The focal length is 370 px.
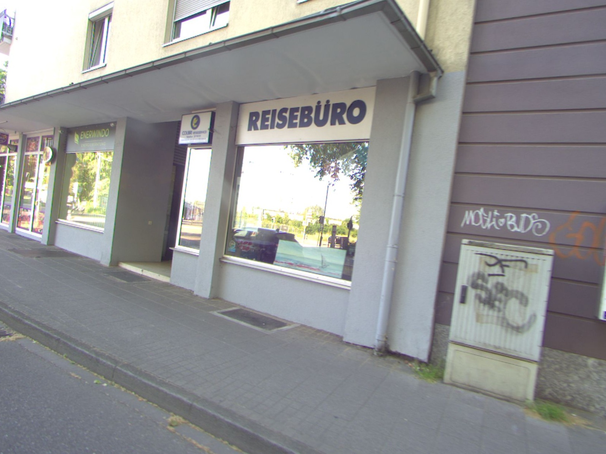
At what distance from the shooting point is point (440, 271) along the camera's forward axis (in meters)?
3.94

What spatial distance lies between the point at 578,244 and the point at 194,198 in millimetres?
5736

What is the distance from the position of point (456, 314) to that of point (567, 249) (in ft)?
3.86

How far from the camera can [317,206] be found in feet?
31.2

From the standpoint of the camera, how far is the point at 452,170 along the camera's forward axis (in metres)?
3.95

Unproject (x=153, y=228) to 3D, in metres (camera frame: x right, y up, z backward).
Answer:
(-3.53, -0.03, -8.88)

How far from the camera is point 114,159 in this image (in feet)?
27.3

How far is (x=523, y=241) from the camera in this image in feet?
12.1

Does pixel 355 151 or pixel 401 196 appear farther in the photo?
pixel 355 151

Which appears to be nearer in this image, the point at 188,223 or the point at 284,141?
the point at 284,141

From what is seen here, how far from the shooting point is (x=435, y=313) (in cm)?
392

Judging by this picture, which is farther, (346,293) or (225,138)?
(225,138)

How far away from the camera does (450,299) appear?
3924 mm

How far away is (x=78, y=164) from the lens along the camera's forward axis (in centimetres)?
1075

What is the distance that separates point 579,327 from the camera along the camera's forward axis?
341 centimetres

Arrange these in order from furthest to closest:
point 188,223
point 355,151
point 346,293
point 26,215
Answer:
point 26,215 → point 188,223 → point 355,151 → point 346,293

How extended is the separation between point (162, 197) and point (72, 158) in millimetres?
3700

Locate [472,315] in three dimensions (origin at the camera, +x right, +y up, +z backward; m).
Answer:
(1.63, -0.82, -3.56)

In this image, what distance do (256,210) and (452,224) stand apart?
9.94 ft

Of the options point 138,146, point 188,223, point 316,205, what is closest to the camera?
point 188,223

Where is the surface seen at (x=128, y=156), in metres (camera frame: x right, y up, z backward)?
(-3.80, 1.48, -8.25)

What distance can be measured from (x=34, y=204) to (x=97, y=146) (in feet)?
13.0

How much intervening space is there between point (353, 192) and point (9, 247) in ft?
29.1
